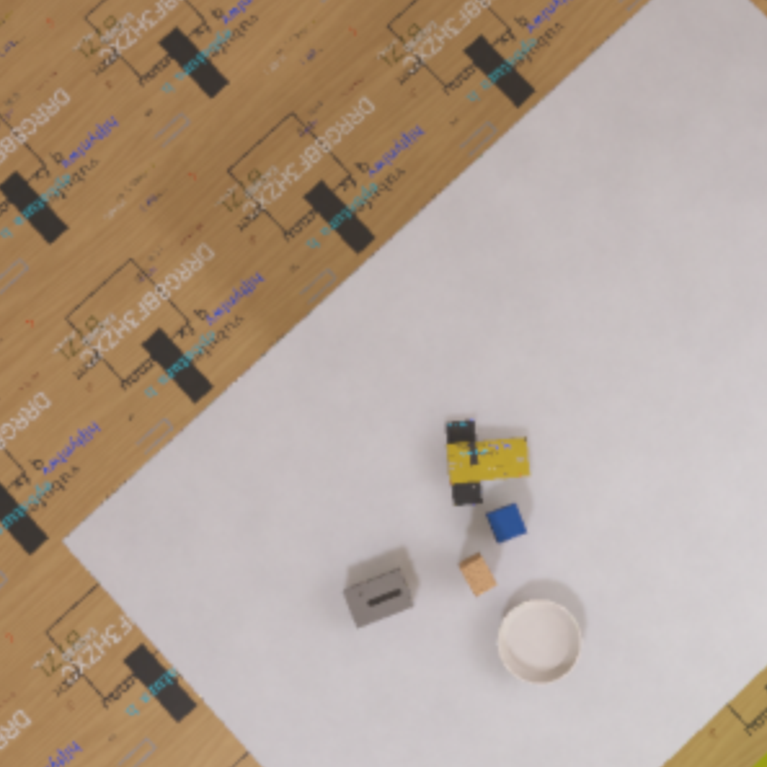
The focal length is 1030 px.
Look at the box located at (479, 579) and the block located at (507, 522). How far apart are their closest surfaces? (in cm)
2.2
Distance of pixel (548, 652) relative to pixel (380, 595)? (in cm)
19.5
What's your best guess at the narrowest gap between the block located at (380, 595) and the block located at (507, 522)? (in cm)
10.9
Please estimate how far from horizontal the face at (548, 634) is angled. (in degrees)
0
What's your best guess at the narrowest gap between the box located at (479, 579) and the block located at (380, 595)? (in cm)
6.1
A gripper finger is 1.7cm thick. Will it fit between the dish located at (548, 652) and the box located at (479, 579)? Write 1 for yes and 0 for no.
1
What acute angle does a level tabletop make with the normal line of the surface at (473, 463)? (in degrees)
82
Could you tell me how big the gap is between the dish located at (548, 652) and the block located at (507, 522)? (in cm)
6.9
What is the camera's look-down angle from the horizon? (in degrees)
84
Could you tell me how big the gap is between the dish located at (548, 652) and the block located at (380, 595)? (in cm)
9.5
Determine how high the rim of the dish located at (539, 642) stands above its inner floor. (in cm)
1.7
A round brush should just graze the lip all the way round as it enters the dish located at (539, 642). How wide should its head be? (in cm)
8.7
